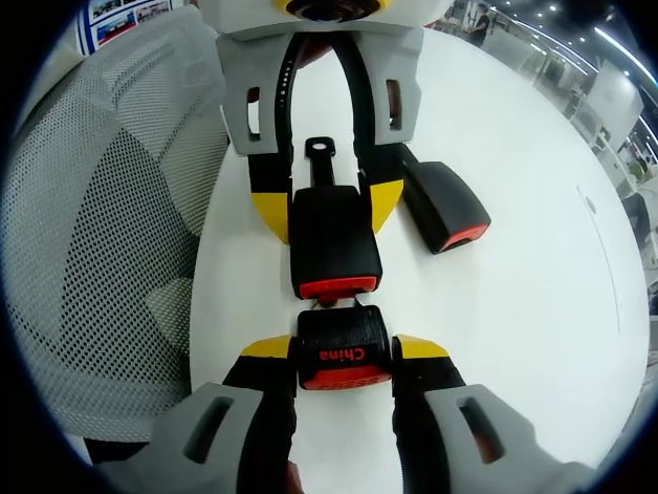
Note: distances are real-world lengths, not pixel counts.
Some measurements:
how far away is the spot at (305,172) from the spot at (267,242)
0.071 m
What's the distance to the spot at (265,210) from the camera position?
0.123 m
If you stretched a string from the spot at (512,201) straight to the spot at (502,207), how long would it be?
0.026 m
Find the distance between the spot at (267,242) and the camera.
0.157 m
Please report the distance between the lens and the spot at (489,383).
0.109 m
Please give distance of the spot at (489,383) from the spot at (312,342).
0.138 m
